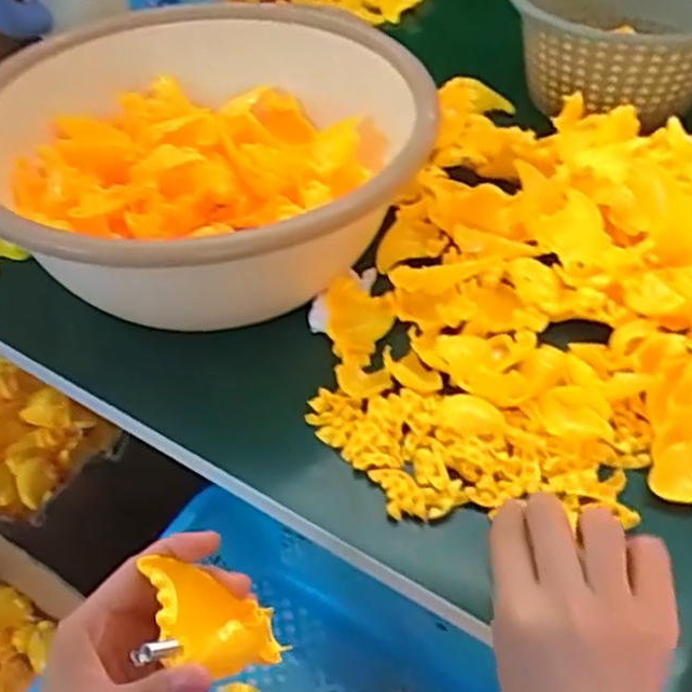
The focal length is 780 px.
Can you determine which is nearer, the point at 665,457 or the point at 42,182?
the point at 665,457

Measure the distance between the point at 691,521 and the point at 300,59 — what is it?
480mm

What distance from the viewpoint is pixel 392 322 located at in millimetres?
585

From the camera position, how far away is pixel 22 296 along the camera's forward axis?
0.604m

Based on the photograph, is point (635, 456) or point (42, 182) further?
point (42, 182)

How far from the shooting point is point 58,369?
1.810 feet

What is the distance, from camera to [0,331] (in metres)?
0.586

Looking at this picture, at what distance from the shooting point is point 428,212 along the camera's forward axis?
0.647m

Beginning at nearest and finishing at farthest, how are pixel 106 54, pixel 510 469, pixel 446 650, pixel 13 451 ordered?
pixel 510 469, pixel 446 650, pixel 106 54, pixel 13 451

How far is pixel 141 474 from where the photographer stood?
95.5cm

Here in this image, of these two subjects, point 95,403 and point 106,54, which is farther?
point 106,54

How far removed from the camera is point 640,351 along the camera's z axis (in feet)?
1.731

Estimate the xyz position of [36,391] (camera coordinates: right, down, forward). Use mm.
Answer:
(-410, 61, 1014)

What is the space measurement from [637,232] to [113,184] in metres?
0.421

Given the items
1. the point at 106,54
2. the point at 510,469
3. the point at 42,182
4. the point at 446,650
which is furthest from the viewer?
the point at 106,54

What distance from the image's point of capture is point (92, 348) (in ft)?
1.872

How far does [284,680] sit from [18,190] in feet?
1.366

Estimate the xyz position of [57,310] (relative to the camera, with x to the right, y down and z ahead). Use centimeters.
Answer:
(-22.1, -2.7, 59.1)

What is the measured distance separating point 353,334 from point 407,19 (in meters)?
0.647

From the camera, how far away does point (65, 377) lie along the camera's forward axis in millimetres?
551

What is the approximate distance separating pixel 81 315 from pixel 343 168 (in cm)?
23.9

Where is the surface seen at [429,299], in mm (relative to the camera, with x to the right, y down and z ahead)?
(63, -35, 590)

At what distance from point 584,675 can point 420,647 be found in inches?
9.38
